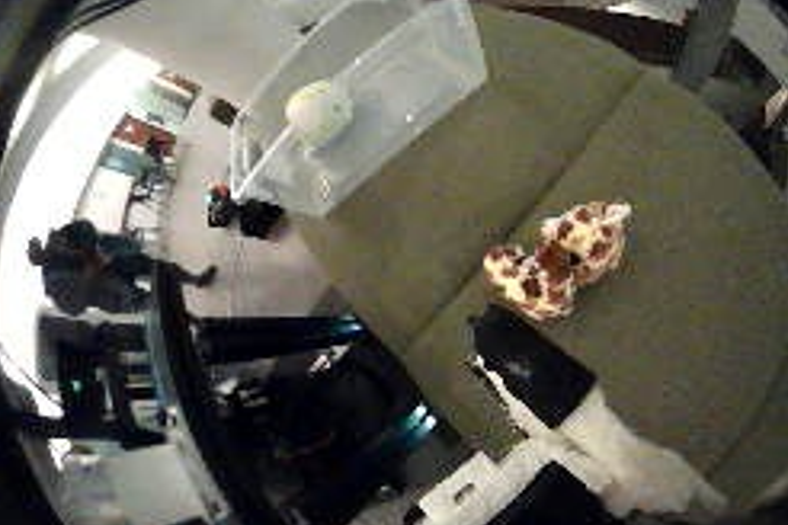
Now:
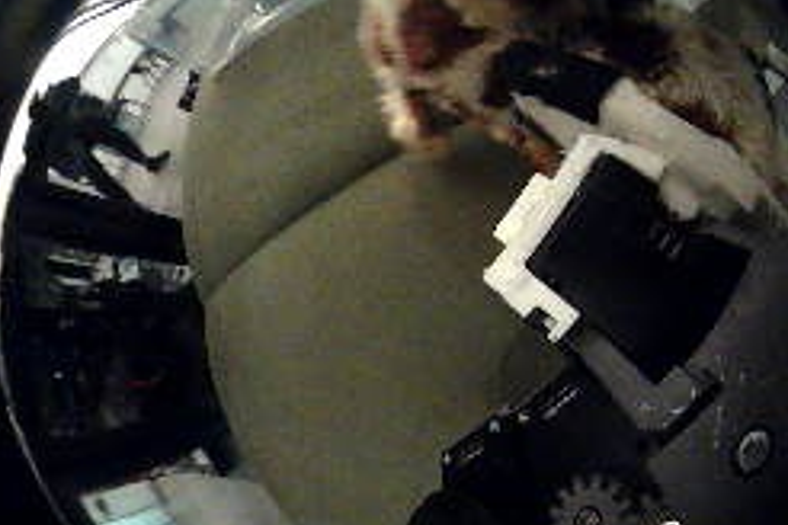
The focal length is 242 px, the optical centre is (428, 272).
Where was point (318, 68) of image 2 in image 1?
[434, 215]
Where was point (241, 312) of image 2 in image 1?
[445, 342]
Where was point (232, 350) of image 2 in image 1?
[442, 365]
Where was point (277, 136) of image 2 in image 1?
[431, 255]
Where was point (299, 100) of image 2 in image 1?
[434, 235]
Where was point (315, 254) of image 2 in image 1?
[482, 302]
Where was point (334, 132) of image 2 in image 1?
[466, 249]
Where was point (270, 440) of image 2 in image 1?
[479, 398]
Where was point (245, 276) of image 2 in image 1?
[442, 325]
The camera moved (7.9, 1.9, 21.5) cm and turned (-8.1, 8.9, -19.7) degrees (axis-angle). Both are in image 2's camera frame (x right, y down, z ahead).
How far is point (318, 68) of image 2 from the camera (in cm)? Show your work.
Match in image 1: (434, 215)
Lens distortion: too large to triangulate
Estimated depth ≈ 14.3 cm
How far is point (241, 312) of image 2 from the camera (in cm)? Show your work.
Match in image 1: (445, 342)
Lens distortion: too large to triangulate
Estimated depth ≈ 14.7 cm
